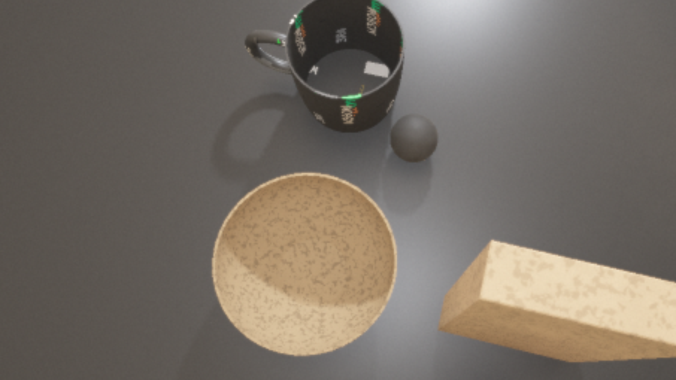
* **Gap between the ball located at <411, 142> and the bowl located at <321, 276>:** 5.5 cm
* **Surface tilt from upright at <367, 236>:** 41°
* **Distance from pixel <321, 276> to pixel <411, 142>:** 13.0 cm
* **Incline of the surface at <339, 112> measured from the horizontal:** 88°
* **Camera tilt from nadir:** 17°
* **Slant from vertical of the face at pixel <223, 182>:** 90°
